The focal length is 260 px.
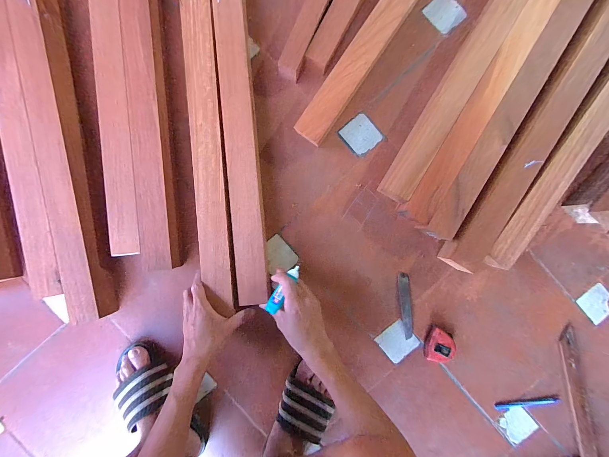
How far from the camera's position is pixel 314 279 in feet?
1.798

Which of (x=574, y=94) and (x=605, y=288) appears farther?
(x=605, y=288)

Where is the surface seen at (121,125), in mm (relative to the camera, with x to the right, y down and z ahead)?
(-337, -190, 483)

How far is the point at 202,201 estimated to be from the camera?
0.489m

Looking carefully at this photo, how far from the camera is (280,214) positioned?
54.5 centimetres

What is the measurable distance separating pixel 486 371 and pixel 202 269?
0.629 meters

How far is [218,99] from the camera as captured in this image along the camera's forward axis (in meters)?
0.491

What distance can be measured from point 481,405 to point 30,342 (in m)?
0.952

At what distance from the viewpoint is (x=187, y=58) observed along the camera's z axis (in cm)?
48.2

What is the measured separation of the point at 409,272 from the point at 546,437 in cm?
46.0

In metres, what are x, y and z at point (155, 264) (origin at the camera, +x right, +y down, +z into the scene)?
(-0.278, 0.066, 0.489)

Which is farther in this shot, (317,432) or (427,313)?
(427,313)

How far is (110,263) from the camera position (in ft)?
1.737

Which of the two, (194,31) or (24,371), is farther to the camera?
(24,371)

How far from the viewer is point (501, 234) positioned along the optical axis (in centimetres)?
49.9

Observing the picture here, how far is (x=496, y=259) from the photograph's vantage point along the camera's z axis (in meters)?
0.503

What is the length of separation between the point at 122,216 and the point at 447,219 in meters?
0.608

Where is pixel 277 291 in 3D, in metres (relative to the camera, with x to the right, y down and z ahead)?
(-0.047, 0.110, 0.460)

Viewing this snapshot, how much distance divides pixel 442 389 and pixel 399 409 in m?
0.099

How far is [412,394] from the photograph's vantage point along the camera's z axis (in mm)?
557

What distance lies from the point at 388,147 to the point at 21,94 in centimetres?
69.7
